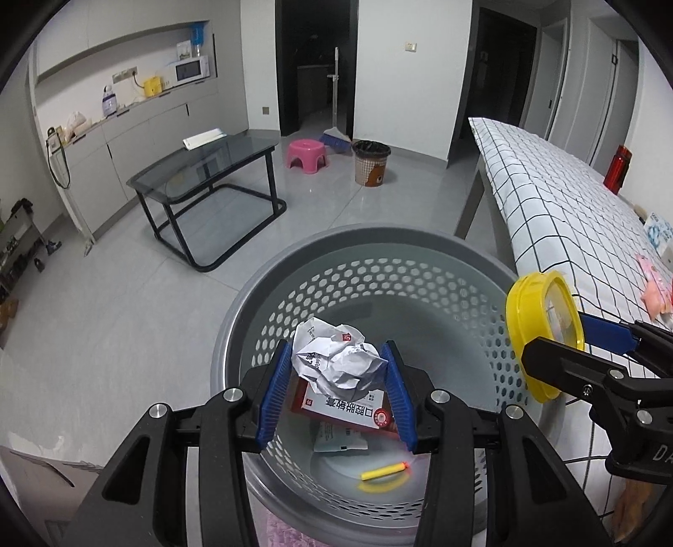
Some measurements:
Can you tell if the yellow foam dart at (385, 471) is closer to the camera than the grey perforated waste basket at (319, 269)? Return a boolean.
=> False
how far apart the yellow foam dart at (385, 471) and the white packet at (338, 442)
Measure in mm. A rough figure will do.
=> 82
distance camera the broom at (335, 139)
Measure in mm. A rough figure will do.
=> 1933
Measured from the camera, is the crumpled white paper ball at (336, 357) farther than the white packet at (338, 442)? Return a boolean.
=> False
Estimate depth: the red-and-white medicine box at (336, 410). Measure in mm. A rough figure will do.
=> 264
Which one is more distant from the lens: the spot at pixel (207, 302) or the pink stool at (307, 153)?
=> pink stool at (307, 153)
How far apart are the grey perforated waste basket at (319, 269) and the red-and-white medicine box at (336, 410) in real space, point to point, in mm? A rough figure will do.
=> 158
The spot at pixel (450, 385) further away than the brown bin at (370, 162)? Return a boolean.
=> False
